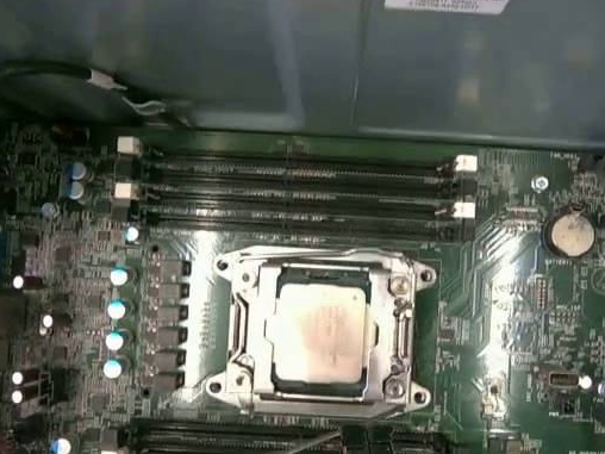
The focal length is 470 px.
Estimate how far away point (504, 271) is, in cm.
22.0
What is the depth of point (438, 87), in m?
0.17
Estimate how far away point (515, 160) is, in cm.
22.2
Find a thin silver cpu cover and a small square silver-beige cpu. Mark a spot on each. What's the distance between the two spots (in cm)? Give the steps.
Thin silver cpu cover: at (401, 333), depth: about 21.2 cm
Small square silver-beige cpu: at (324, 327), depth: about 21.0 cm
Difference across the image: about 3.5 cm
Depth difference = 21.2 - 21.0 = 0.2 cm
Total distance = sqrt(difference across the image^2 + depth difference^2) = sqrt(3.5^2 + 0.2^2) = 3.5 cm
